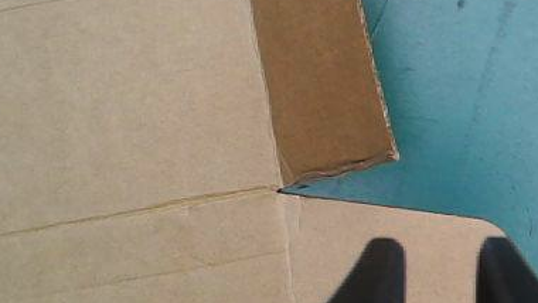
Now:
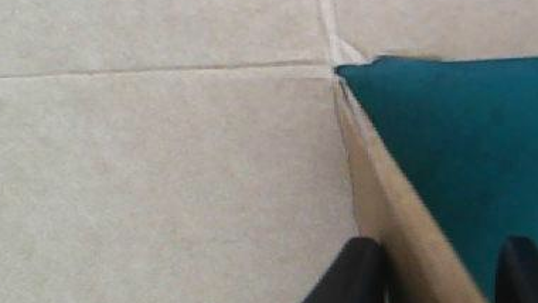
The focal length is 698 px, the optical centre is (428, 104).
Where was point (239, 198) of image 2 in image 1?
[196, 48]
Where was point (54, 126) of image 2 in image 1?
[92, 24]
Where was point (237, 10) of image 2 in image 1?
out of view
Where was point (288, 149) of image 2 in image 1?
[222, 17]
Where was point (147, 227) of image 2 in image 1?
[141, 74]
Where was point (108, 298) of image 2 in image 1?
[112, 124]
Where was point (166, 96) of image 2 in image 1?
out of view
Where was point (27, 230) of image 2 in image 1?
[64, 90]
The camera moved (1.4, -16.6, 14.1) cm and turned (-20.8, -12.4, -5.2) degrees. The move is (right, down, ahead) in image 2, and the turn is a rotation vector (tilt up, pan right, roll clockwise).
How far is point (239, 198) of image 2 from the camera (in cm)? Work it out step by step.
Same point in image 1: (196, 48)
Lens distortion: small
Corrected for the turn = (196, 48) rotated by (20.8, 12.4, 5.2) degrees = (359, -234)
Parallax in y = -234 - 198 = -432 px
Pixels from centre = -234 - 104 = -338 px
Depth = (focal length · move down - pixels from centre · move ahead) / parallax = (698 · (-16.6) - (-338) · 14.1) / (-432) = (-11586.8 - (-4765.8)) / (-432) = -6821 / (-432) = 15.8 cm
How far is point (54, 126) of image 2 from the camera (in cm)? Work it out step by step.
Same point in image 1: (92, 24)
Lens distortion: small
Corrected for the turn = (92, 24) rotated by (20.8, 12.4, 5.2) degrees = (257, -265)
Parallax in y = -265 - 126 = -391 px
Pixels from centre = -265 - 104 = -369 px
Depth = (focal length · move down - pixels from centre · move ahead) / parallax = (698 · (-16.6) - (-369) · 14.1) / (-391) = (-11586.8 - (-5202.9)) / (-391) = -6383.9 / (-391) = 16.3 cm
